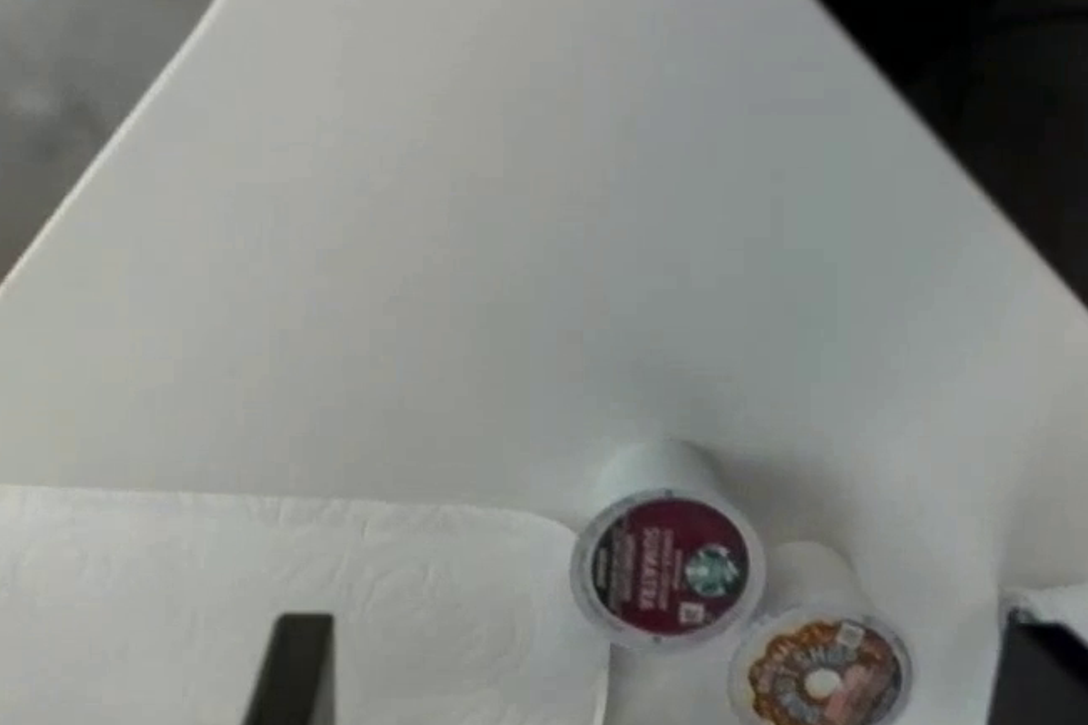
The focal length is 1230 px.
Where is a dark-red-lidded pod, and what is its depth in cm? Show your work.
Location: (669, 568)
Endpoints: (668, 441), (668, 648)
Size in the image = 648 − 441 = 207 px
Actual size ≈ 5.7 cm
Depth = focal length × actual size ÷ size in the image = 1230 × 5.7 ÷ 207 = 33.9 cm
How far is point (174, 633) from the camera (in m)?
0.39
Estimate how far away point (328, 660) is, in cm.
14.5
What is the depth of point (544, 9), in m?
0.30
